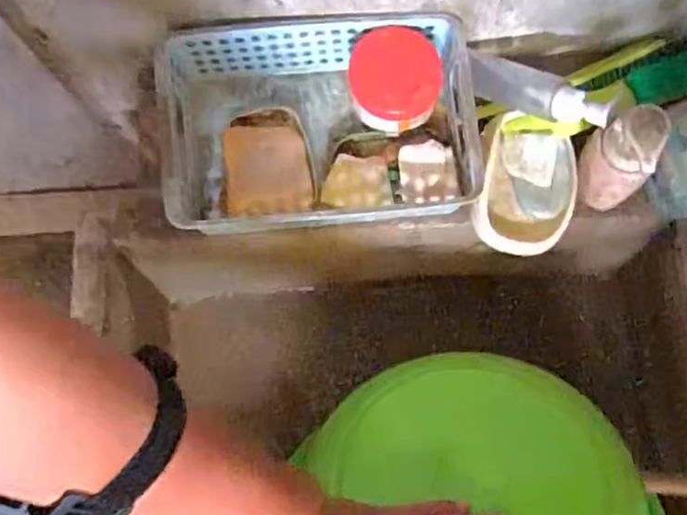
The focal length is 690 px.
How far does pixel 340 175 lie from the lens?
62.6 centimetres

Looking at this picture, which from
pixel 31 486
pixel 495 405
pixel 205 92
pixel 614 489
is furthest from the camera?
pixel 205 92

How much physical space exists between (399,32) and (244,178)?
0.188 m

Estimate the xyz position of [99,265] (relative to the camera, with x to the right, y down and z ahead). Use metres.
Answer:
(-0.222, 0.007, 0.670)

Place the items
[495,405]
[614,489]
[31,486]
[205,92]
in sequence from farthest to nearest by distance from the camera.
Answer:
[205,92] → [495,405] → [614,489] → [31,486]

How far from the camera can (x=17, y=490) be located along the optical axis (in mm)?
326

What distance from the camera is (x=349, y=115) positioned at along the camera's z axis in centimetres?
66.2

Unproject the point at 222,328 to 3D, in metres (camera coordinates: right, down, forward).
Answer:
(-0.139, 0.083, 0.828)

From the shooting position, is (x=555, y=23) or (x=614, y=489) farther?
(x=555, y=23)

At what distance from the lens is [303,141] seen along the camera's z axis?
647 millimetres

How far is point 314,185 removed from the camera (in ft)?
2.094

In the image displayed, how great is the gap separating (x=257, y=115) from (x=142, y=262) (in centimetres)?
18.7

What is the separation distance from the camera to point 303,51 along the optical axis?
25.39 inches

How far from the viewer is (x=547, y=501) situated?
522mm

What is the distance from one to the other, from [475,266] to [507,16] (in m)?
0.280

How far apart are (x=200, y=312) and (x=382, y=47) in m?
0.376

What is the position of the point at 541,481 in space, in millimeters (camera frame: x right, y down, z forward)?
(157, 178, 534)

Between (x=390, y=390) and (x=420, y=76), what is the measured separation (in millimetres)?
276

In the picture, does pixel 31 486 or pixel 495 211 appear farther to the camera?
pixel 495 211

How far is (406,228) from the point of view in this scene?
0.663m

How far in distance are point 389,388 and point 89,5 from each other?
1.334 ft

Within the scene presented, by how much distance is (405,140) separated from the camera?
0.639 meters

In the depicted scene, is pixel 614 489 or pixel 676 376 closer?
pixel 614 489
